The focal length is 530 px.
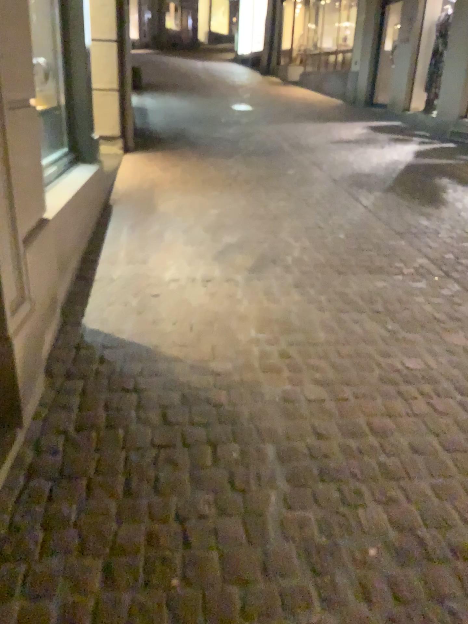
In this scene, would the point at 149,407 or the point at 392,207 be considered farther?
the point at 392,207

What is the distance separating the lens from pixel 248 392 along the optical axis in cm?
217

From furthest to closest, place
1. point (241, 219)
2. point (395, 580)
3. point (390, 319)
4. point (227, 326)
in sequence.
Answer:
point (241, 219) → point (390, 319) → point (227, 326) → point (395, 580)

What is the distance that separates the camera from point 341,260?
11.5 feet

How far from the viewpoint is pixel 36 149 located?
204 cm

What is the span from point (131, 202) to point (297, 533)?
3338 millimetres

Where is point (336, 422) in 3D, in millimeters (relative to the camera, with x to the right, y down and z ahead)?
(399, 450, 2027)

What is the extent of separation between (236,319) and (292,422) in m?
0.82

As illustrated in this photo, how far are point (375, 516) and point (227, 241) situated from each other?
2.39 meters

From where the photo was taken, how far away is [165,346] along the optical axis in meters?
2.44

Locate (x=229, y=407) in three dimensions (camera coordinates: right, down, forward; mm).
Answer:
(-16, 404, 2080)

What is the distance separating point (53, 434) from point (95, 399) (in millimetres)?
229

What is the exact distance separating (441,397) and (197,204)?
277cm

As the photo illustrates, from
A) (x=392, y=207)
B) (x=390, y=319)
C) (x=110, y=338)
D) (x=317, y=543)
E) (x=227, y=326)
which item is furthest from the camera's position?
(x=392, y=207)

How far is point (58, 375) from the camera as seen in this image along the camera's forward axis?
2184 mm

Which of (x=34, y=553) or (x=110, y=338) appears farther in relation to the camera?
(x=110, y=338)

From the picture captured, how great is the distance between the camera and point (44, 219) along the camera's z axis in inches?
84.4

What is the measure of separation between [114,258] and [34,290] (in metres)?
1.34

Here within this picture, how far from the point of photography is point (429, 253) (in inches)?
149

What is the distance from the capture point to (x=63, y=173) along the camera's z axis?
10.6 ft

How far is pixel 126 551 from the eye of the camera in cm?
147

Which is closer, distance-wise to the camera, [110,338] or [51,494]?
[51,494]

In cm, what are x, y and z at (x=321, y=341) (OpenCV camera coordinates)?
(43, 18, 256)
